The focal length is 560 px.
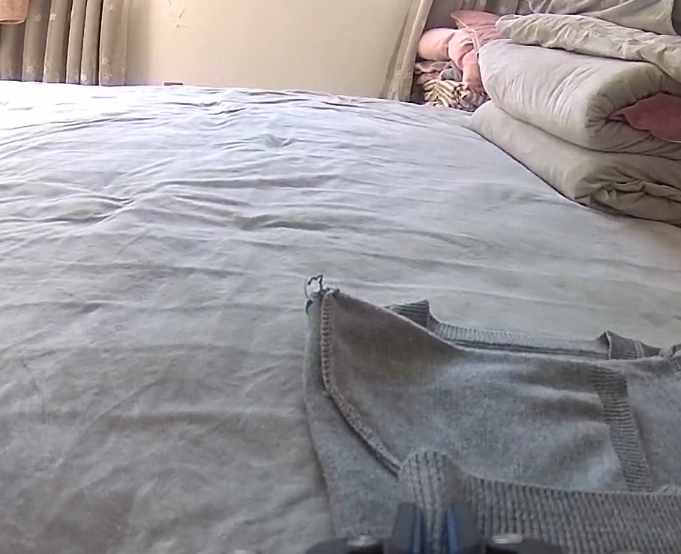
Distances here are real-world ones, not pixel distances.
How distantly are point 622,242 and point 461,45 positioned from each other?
62.03 inches

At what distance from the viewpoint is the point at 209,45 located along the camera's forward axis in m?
2.42

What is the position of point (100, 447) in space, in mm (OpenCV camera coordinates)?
(-120, 76, 247)

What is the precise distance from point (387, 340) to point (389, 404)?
0.153 feet

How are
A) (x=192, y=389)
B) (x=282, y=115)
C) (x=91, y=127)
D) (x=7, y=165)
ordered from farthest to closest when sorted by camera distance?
(x=282, y=115)
(x=91, y=127)
(x=7, y=165)
(x=192, y=389)

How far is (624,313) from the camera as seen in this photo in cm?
46.7

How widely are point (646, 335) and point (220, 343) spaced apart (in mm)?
356

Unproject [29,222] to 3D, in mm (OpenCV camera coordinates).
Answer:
(-313, -67, 502)

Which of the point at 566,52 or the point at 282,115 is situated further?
the point at 282,115

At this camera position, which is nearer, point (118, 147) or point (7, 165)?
point (7, 165)

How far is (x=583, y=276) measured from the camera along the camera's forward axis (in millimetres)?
529

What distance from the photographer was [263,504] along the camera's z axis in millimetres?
227

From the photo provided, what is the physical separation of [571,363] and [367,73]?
2.42 metres

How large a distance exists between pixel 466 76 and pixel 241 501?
6.349 ft

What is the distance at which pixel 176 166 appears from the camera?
0.72 metres

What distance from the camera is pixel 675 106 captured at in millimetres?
746

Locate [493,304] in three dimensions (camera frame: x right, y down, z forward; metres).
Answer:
(0.124, 0.021, 0.443)

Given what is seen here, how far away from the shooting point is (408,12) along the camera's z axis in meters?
2.37

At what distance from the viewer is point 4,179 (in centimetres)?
63.1

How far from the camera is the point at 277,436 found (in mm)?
269

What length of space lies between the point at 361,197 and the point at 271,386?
1.281 ft

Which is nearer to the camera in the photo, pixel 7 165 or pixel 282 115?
pixel 7 165

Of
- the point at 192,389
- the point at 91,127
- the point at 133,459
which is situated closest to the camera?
the point at 133,459
